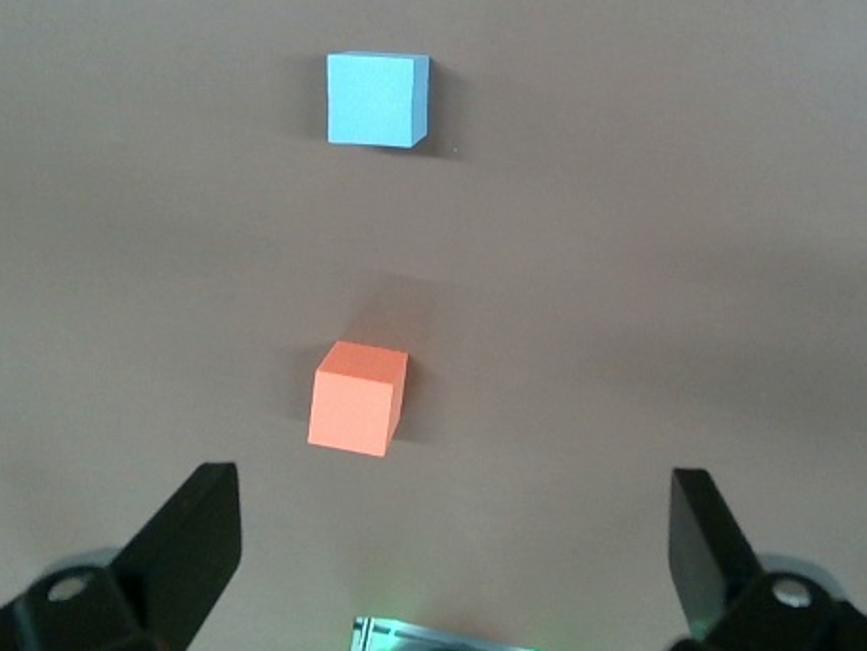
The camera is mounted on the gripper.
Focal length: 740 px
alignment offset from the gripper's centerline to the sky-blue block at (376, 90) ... 7.5 cm left, 10.6 cm up
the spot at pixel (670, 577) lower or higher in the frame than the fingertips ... lower
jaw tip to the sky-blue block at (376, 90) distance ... 36.6 cm
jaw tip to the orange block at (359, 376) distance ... 41.2 cm
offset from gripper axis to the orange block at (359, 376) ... 10.0 cm left, 10.6 cm down
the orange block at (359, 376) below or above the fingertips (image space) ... above
